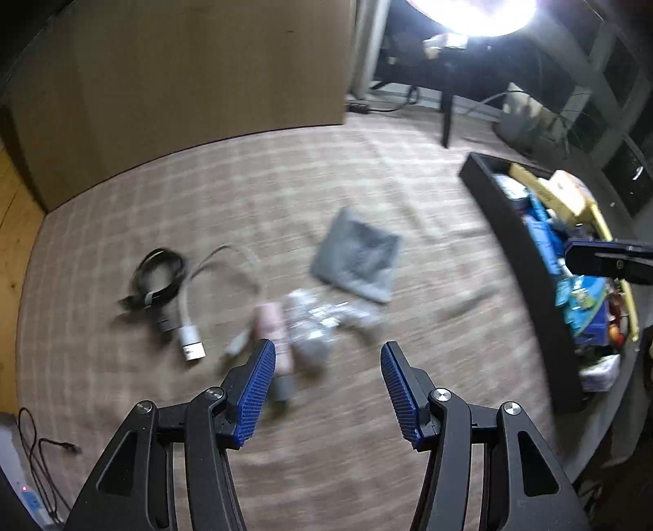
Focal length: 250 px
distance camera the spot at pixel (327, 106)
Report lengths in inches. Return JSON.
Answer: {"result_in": 12.3}
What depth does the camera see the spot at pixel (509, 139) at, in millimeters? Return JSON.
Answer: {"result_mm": 412}
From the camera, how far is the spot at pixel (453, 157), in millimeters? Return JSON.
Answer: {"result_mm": 342}
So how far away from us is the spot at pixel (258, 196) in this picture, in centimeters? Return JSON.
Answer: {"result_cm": 25.9}
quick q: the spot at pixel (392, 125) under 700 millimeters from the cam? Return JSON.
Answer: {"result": true}
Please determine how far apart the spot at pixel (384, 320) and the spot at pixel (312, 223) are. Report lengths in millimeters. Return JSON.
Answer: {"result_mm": 117}
